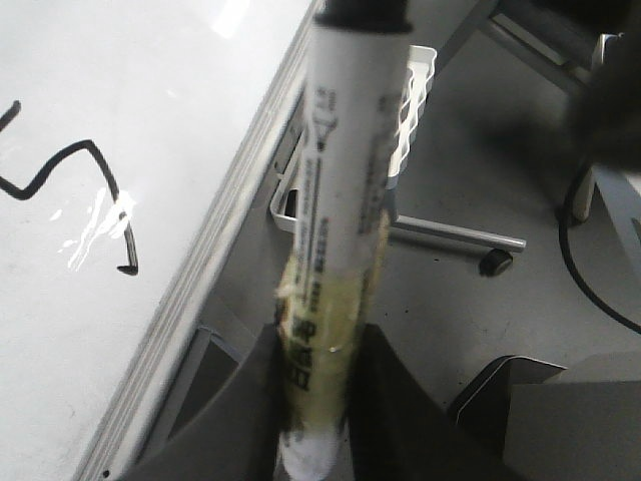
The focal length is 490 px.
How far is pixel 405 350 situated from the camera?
106.1 cm

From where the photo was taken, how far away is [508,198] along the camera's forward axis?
3.945 feet

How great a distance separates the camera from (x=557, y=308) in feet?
3.564

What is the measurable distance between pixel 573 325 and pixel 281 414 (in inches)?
44.68

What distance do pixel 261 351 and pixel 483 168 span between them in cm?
123.0

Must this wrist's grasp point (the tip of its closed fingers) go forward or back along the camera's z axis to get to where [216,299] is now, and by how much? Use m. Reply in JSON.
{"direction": "forward", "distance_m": 0.117}

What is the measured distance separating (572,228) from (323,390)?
119.9 centimetres

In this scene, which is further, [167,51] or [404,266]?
[404,266]

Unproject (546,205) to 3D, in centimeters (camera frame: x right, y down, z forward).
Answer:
(53.7, -3.5, 118.6)

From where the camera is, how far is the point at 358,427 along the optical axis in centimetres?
10.2

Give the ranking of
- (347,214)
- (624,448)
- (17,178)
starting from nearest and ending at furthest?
(347,214), (17,178), (624,448)

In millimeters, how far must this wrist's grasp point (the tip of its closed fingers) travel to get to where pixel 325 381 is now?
21

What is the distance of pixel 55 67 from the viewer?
0.685 ft

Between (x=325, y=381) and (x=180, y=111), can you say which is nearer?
(x=325, y=381)

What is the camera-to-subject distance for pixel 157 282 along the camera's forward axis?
22.0 centimetres

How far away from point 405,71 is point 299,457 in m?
0.082

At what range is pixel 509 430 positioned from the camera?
35.50 inches

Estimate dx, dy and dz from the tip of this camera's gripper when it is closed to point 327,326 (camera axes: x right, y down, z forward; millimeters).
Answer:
(1, -14, -28)

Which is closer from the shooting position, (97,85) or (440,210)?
(97,85)

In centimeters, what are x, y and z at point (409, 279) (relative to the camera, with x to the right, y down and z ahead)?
(20.2, 13.4, 113.6)

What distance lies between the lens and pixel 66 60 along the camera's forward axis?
0.212 m

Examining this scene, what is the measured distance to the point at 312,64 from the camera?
6.7cm

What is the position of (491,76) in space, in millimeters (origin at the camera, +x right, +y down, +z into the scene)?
(466, -395, 1363)

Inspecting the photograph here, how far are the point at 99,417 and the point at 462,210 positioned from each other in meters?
1.093

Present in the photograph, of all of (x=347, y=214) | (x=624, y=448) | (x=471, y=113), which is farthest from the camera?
(x=471, y=113)

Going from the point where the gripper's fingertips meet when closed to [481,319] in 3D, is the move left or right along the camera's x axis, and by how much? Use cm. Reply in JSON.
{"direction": "right", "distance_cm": 35.0}

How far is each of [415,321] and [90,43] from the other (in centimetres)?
96.9
